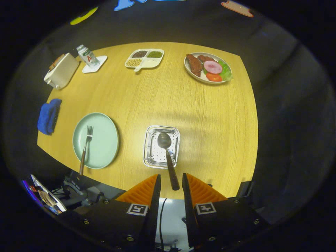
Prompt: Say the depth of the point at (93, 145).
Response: Approximately 13.0 in.

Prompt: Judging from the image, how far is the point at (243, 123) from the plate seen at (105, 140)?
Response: Approximately 18.7 in.

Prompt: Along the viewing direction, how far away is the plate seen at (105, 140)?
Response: Approximately 13.1 in.

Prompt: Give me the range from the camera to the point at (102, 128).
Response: Approximately 13.5 in.

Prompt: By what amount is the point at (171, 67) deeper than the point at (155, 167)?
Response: Approximately 5.3 in.

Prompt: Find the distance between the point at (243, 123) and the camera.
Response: Approximately 13.4 in.

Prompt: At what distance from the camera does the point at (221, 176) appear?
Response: Approximately 11.9 in.

